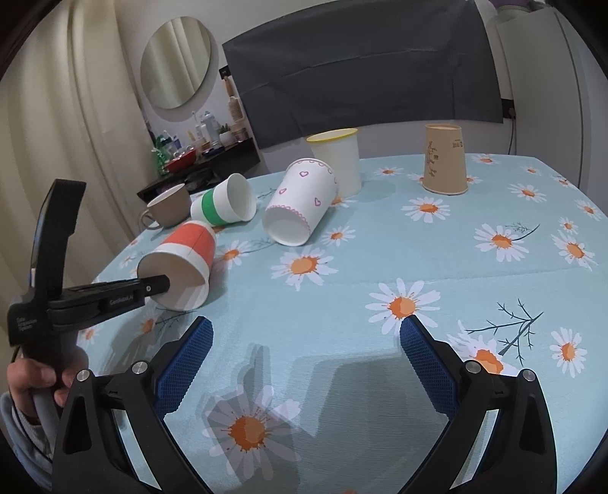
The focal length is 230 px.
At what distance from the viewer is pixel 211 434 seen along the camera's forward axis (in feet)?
0.351

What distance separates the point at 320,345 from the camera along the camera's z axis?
14.9 centimetres

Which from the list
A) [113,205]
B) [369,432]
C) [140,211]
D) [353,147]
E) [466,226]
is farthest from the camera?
[140,211]

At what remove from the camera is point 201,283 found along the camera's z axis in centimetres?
20.2

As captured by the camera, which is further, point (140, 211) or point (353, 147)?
point (140, 211)

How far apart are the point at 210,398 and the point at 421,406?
135 millimetres

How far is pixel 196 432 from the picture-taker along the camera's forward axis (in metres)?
0.109

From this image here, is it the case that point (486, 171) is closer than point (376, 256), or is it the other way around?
point (376, 256)

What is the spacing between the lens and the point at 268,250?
0.863ft

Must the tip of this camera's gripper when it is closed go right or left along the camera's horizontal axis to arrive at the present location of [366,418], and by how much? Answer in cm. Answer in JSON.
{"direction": "right", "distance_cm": 3.3}

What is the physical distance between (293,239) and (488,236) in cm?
20.9

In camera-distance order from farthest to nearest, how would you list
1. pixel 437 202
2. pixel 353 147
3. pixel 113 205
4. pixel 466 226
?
pixel 113 205
pixel 353 147
pixel 437 202
pixel 466 226

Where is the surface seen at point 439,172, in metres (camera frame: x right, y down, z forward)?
(0.176, -0.104, 0.253)

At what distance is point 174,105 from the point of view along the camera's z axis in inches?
39.06

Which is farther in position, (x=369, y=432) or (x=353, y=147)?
(x=353, y=147)

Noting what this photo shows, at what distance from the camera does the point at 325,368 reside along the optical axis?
5.30 inches

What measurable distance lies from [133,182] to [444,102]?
5.166 ft

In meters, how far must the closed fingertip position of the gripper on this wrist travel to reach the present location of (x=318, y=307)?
0.050

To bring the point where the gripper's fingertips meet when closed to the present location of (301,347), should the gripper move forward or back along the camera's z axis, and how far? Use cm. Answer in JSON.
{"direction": "forward", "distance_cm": 2.3}

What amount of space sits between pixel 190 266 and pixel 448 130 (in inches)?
12.72

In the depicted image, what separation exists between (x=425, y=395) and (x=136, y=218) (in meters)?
1.406

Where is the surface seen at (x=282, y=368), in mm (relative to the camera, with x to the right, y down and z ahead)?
(-14, 77, 141)

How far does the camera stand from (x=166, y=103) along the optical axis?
3.247 feet

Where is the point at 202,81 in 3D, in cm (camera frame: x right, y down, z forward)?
(-52.1, -88.6, 88.3)

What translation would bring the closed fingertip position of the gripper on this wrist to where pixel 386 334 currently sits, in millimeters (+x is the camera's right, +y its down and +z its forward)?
(54, 17, 12)

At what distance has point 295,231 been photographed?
0.797 ft

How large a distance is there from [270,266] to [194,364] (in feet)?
0.515
